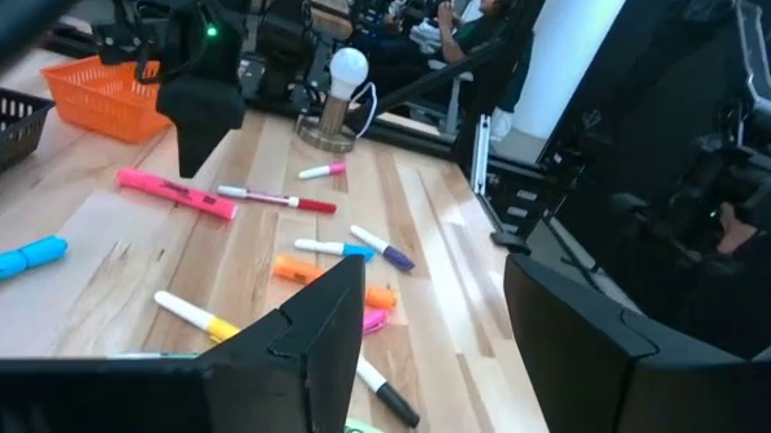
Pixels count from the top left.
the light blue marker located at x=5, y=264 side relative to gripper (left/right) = left
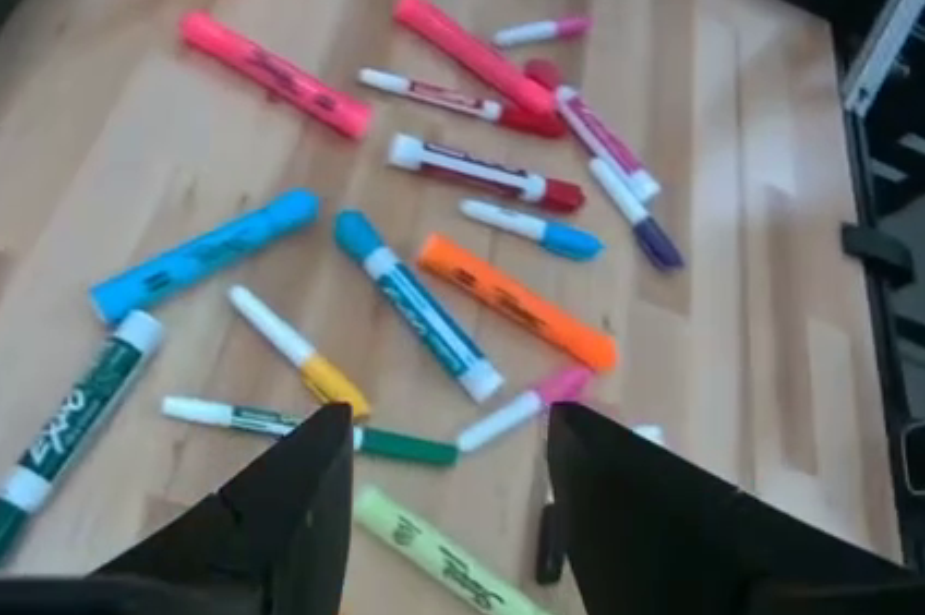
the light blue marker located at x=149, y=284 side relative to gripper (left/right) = left
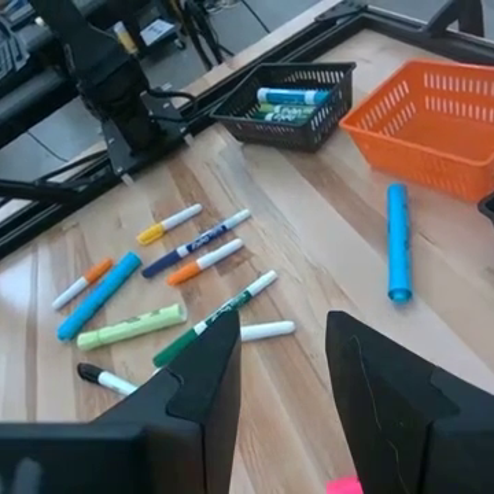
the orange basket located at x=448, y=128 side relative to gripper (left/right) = right
